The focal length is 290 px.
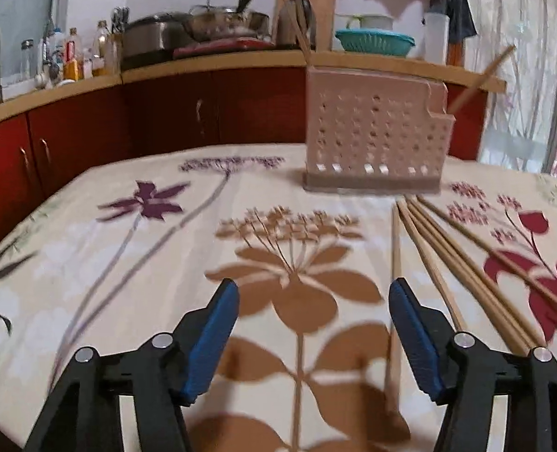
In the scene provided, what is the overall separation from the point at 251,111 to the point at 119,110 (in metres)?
0.48

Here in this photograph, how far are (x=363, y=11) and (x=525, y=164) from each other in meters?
1.17

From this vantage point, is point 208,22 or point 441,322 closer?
point 441,322

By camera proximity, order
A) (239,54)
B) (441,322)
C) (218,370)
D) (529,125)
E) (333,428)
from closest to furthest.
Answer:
1. (441,322)
2. (333,428)
3. (218,370)
4. (239,54)
5. (529,125)

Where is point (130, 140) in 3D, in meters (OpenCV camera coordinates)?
(-0.520, -0.283, 0.868)

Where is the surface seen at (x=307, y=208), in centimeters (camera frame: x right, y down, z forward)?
(3.1, -1.9, 30.7)

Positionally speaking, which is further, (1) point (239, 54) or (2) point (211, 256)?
(1) point (239, 54)

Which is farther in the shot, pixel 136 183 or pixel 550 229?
pixel 136 183

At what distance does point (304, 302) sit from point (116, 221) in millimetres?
234

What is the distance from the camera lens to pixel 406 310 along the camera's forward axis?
9.2 centimetres

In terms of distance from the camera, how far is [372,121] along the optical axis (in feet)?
0.94

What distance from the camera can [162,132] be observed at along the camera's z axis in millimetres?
816

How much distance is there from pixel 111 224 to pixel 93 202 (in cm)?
9.1

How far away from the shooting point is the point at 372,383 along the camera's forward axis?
0.13 meters

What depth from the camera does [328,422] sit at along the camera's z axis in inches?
4.54

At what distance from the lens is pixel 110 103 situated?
0.74 meters

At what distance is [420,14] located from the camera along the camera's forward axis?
2.722ft

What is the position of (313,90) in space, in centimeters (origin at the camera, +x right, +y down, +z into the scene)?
(3.4, -14.4, 28.0)

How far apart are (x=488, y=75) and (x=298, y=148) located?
0.37m

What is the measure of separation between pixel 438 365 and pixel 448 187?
0.36m

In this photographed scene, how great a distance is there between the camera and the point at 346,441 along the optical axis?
0.345ft

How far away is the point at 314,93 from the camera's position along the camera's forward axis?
0.28 metres

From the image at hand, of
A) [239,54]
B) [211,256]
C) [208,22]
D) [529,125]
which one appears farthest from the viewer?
[529,125]
